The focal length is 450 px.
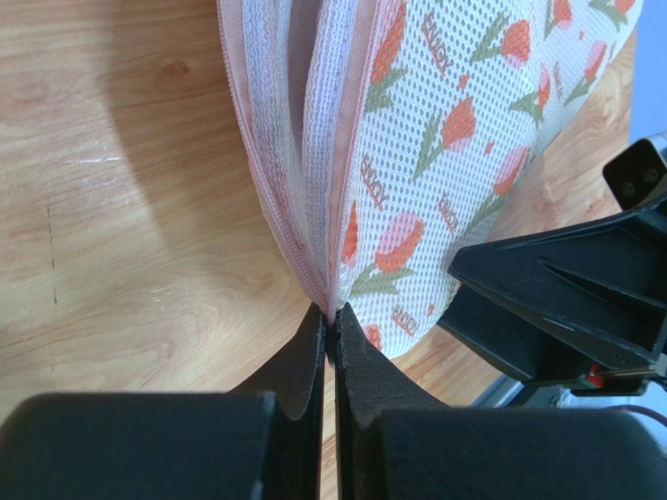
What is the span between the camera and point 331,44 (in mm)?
118

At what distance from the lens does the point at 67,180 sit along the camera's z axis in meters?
0.14

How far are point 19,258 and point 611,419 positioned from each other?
0.16m

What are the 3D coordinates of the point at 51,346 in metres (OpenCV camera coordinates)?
(-0.093, 0.032, 0.147)

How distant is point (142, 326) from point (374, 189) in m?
0.10

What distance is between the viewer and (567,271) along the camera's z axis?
18.3cm

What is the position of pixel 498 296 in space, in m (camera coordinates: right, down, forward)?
(0.067, 0.019, 0.184)

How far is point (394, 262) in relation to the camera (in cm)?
17.1

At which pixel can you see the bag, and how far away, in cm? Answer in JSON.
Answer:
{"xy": [447, 125], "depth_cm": 17.0}

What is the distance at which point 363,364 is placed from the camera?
93mm

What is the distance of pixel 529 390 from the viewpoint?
0.38 m

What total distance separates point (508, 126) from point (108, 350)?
18.4 cm

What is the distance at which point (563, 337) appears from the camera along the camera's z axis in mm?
182

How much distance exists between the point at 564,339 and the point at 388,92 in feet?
0.40

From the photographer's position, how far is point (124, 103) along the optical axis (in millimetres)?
147

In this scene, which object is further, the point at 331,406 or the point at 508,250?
the point at 508,250

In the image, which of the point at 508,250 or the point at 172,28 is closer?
the point at 172,28

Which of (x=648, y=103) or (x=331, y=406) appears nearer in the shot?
(x=331, y=406)
